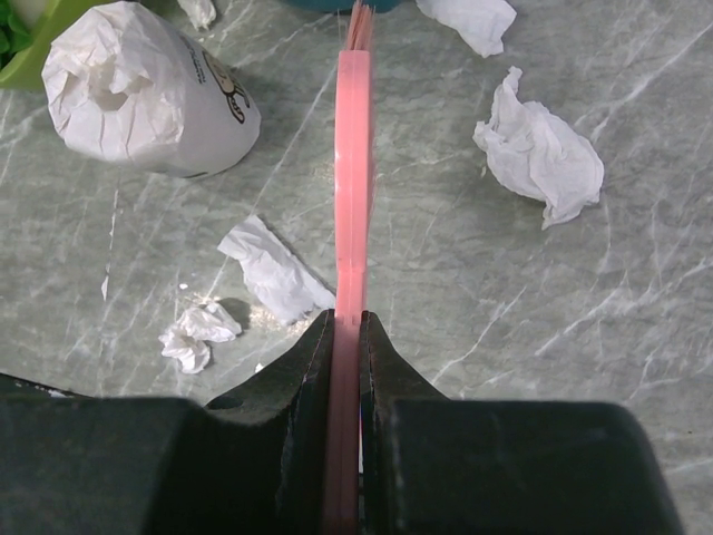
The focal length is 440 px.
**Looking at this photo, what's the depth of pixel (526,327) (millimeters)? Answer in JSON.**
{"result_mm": 359}

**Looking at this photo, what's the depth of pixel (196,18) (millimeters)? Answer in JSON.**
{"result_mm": 388}

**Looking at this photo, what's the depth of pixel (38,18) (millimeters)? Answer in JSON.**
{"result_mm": 334}

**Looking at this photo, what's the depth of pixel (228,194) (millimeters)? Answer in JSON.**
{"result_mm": 401}

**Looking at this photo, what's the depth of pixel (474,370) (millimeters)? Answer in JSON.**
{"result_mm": 369}

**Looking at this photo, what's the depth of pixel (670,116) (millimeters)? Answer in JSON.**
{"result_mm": 330}

